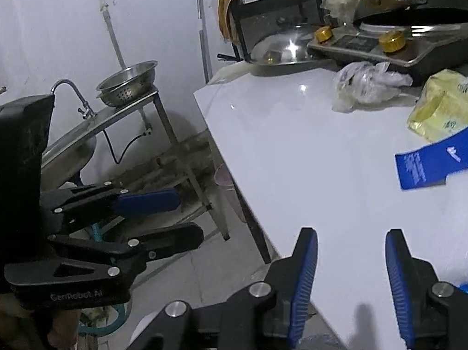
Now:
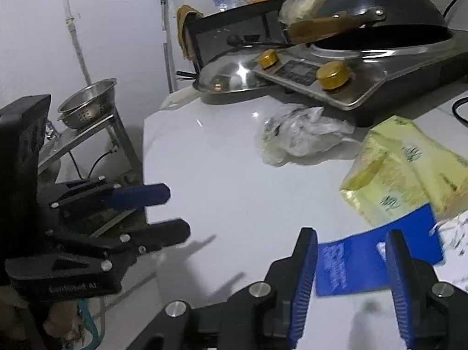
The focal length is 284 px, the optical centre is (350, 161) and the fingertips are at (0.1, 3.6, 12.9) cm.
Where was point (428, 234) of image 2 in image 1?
out of view
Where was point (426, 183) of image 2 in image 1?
out of view
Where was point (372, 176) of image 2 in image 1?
[434, 109]
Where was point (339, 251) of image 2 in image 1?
[416, 157]
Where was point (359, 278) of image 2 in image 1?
[437, 174]
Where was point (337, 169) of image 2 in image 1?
[399, 113]
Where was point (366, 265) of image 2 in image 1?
[440, 165]
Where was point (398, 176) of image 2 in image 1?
[455, 107]
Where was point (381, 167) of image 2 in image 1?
[440, 103]
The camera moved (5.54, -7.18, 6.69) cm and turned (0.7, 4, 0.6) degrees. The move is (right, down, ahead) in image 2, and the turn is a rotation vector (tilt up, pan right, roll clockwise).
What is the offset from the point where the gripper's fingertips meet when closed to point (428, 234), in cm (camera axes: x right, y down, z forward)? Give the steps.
Match in image 1: out of view, so can't triangulate
Depth by eye ≈ 18.2 cm
Right of the camera ≈ 5.2 cm
Down from the camera ≈ 4.9 cm
From the fingertips = (right, down, depth) − fingertips = (5.2, 4.9, 18.2) − (0.1, 3.6, 12.9) = (5.1, 1.3, 5.3) cm
Would the fingertips close on that exact spot? no
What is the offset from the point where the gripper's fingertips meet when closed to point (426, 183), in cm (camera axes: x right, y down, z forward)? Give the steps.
Match in image 1: out of view, so can't triangulate
Depth by eye ≈ 20.7 cm
Right of the camera ≈ 5.7 cm
Down from the camera ≈ 1.7 cm
From the fingertips = (right, down, depth) − fingertips = (5.7, 1.7, 20.7) − (0.1, 3.6, 12.9) = (5.6, -1.9, 7.8) cm
Would the fingertips close on that exact spot? no
